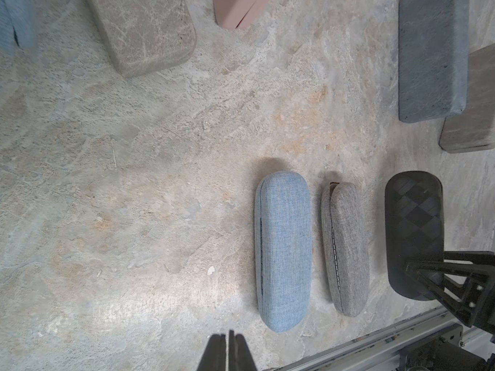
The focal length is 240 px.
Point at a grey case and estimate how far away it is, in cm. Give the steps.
Location: (345, 249)
Opposite edges: (341, 182), (350, 316)
Apparent size = sqrt((350 - 341)^2 + (316 - 182)^2) = 134 px
Physical size: about 15.3 cm
Distance = focal length * physical size / apparent size = 240 * 15.3 / 134 = 27.4 cm
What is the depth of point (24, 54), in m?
0.170
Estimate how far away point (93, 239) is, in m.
0.199
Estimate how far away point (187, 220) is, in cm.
23.2
